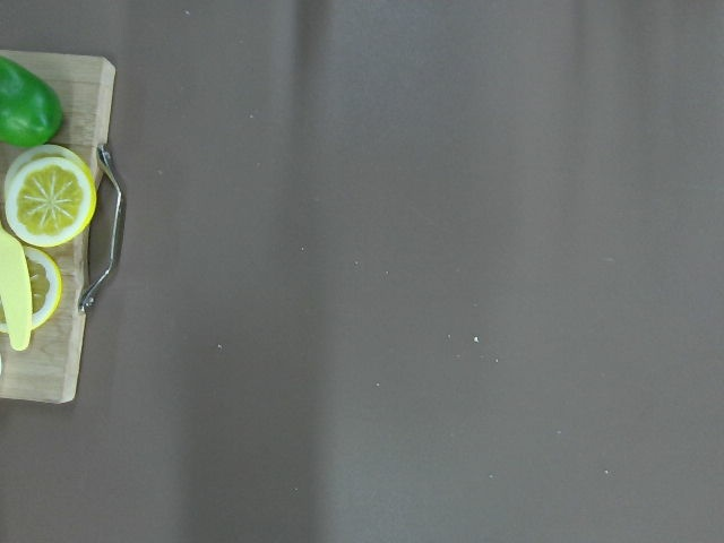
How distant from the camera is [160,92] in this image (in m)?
0.376

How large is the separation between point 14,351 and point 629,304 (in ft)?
1.364

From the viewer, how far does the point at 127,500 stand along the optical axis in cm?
35.1

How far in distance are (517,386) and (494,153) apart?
163 millimetres

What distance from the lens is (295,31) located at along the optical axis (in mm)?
379

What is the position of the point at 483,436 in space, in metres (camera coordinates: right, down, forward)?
(0.081, 0.112, 0.354)

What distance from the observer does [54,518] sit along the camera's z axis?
35.0 centimetres

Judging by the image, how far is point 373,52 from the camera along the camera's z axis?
0.377 m

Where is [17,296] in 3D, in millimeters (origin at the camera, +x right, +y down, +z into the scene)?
(-226, 18, 341)

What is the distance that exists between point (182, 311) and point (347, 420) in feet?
0.447

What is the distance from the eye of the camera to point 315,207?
0.368m

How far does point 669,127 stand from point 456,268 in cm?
18.3

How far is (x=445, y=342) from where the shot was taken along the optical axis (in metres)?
0.359

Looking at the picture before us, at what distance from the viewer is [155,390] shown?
0.357 metres

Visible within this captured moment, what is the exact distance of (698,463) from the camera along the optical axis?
351 millimetres

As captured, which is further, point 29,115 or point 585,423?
point 585,423

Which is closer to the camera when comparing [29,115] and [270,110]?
[29,115]

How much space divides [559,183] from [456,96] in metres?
0.096

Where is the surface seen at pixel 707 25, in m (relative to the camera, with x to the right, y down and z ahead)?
(0.250, -0.178, 0.378)

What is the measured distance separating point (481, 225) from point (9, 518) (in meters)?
0.378
